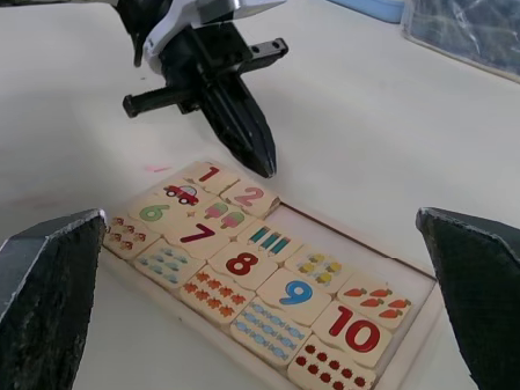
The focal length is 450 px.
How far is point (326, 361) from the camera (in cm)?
21.5
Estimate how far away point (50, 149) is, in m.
0.364
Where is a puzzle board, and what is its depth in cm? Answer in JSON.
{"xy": [320, 313], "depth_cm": 23.9}
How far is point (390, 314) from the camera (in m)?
0.240
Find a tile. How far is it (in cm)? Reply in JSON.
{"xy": [323, 370], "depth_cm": 21.1}
